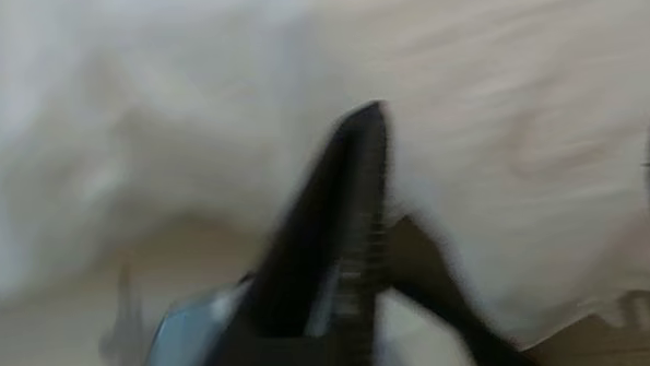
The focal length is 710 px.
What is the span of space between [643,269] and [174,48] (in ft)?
0.98

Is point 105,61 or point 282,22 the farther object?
point 105,61

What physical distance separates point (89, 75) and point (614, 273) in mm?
339

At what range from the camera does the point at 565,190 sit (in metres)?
0.35

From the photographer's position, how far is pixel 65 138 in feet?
1.62

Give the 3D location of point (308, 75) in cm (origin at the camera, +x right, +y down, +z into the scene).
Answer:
(-0.6, -5.2, 34.7)

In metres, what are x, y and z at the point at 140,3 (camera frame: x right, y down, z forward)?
(-0.105, -0.106, 0.438)

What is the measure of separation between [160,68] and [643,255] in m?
0.30

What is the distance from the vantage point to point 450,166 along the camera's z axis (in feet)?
1.15

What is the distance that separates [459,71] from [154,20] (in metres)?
0.20

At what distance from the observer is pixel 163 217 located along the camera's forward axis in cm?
54.3

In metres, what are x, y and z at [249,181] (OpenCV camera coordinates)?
(-0.046, -0.002, 0.482)

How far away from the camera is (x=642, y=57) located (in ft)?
0.96

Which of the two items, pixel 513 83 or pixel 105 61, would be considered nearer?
pixel 513 83

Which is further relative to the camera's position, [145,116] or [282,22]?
[145,116]

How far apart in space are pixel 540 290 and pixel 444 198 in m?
0.09

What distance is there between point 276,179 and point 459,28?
19.7cm

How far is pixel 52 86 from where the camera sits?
0.48 metres

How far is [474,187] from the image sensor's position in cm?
35.6

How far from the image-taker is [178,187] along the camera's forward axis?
0.50 m

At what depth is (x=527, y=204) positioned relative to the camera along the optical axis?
14.04 inches
